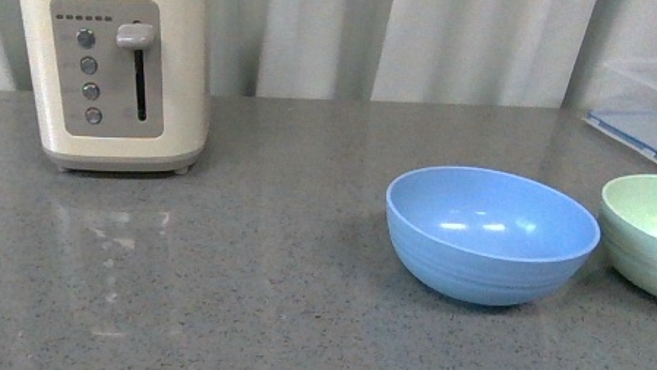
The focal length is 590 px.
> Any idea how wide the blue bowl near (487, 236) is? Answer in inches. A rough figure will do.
5 in
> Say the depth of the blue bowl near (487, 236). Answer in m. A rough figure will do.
0.42 m
